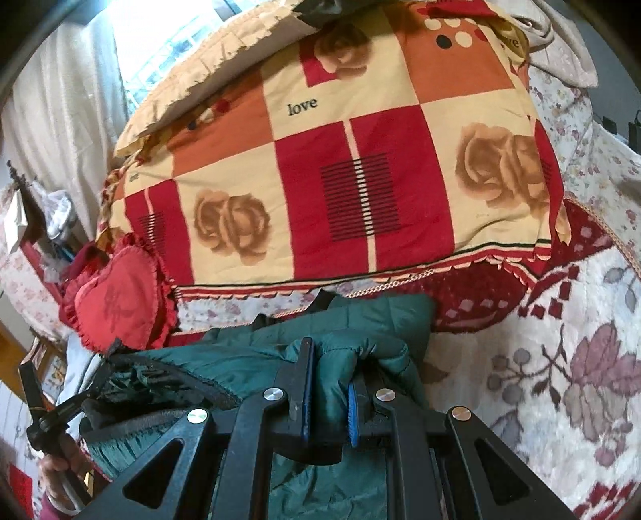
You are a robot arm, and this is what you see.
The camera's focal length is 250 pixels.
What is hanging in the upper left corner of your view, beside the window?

A pale curtain

What's the camera's distance to the spot at (340,180)?

38.6 cm

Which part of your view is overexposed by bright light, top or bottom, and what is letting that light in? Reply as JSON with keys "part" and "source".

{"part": "top", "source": "window"}

Please identify which of the spot at (276,169) and the spot at (403,166) is nearest the camera.

the spot at (403,166)

Please determine whether the spot at (419,300) is closer to the camera than the spot at (136,345).

yes

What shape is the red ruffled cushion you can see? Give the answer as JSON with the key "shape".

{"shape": "heart"}

